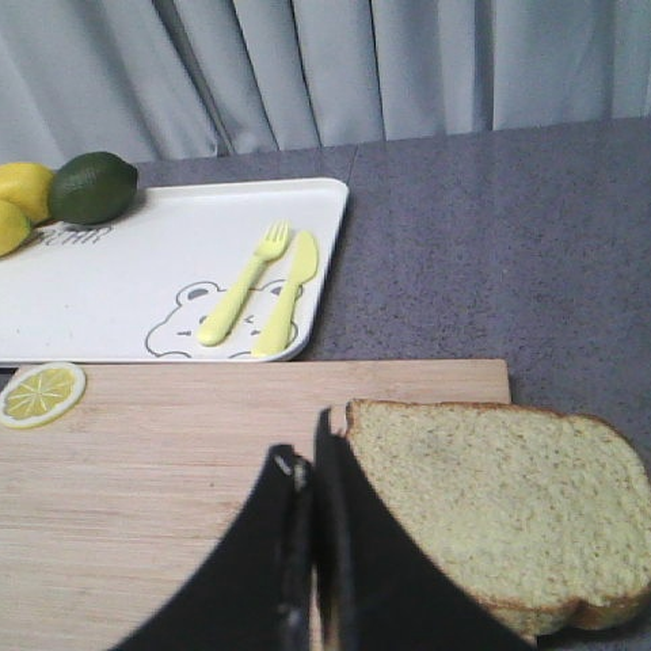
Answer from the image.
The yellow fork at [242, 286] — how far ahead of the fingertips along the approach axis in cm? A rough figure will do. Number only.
39
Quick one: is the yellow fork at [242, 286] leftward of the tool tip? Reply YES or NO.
YES
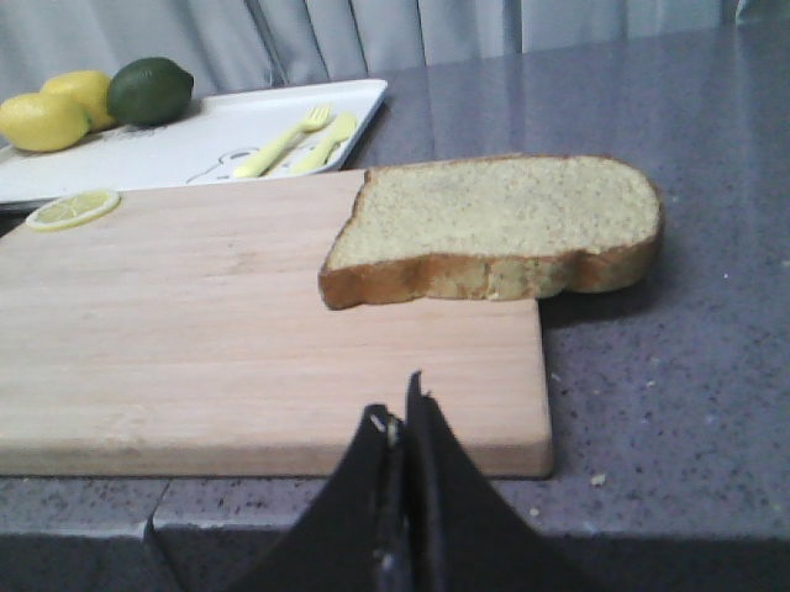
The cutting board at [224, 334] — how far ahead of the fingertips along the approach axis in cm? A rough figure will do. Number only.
13
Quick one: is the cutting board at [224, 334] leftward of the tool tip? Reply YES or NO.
YES
